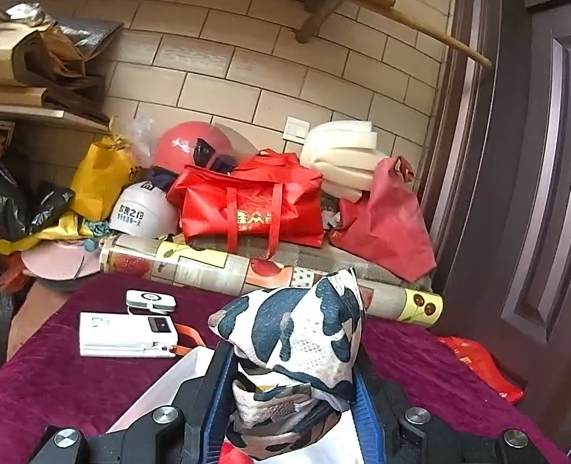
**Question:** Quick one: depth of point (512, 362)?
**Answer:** 31.6 inches

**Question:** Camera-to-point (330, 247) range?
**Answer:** 38.9 inches

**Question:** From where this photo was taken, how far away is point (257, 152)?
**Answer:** 41.7 inches

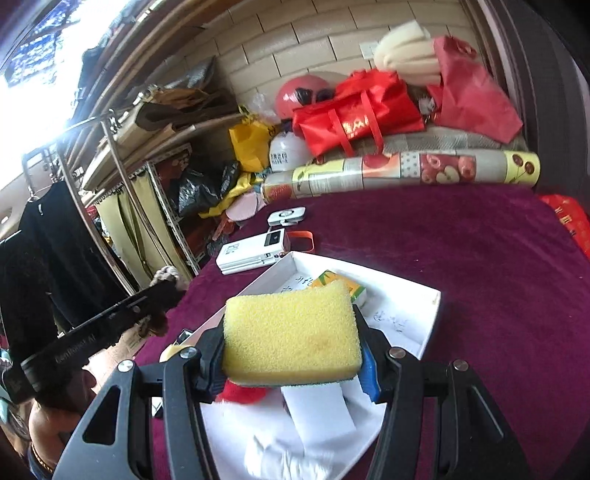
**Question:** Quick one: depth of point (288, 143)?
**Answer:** 31.8 inches

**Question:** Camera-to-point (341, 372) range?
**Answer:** 3.1 inches

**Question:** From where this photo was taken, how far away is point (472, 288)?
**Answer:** 9.6 inches

